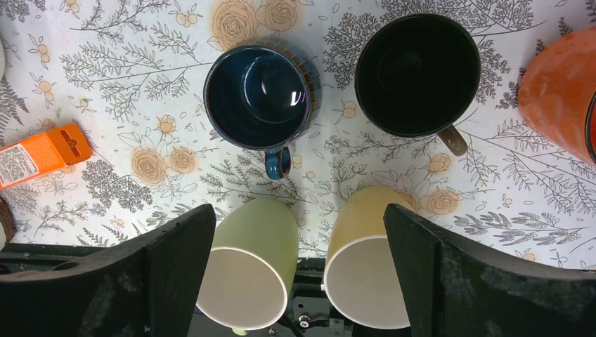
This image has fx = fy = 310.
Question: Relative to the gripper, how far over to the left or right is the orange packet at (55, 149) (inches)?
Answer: 9.5 inches left

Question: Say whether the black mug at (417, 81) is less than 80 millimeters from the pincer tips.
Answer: no

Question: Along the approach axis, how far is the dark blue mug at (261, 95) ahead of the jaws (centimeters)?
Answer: 14.4 centimeters

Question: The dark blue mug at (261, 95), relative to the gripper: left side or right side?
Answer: left

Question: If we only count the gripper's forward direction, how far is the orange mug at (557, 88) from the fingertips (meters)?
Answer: 0.078 meters

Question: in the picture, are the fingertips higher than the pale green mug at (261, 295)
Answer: yes

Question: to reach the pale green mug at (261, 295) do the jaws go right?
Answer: no

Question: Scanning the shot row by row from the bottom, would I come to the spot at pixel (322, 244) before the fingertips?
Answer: yes

